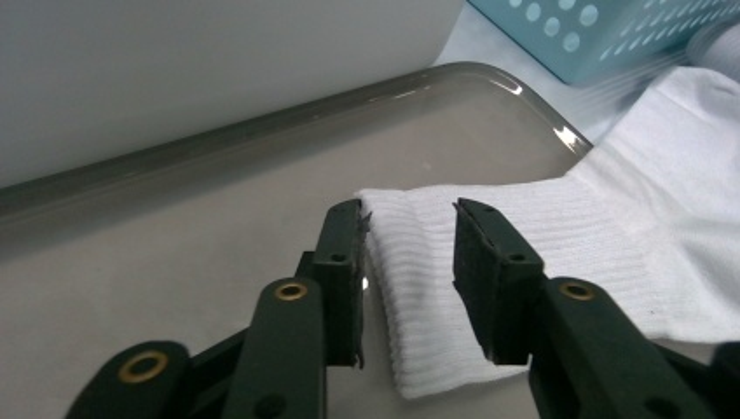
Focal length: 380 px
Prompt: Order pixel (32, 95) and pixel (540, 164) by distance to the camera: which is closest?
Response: pixel (32, 95)

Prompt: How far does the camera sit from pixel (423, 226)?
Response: 12.1 centimetres

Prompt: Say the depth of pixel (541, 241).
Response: 13.3 centimetres

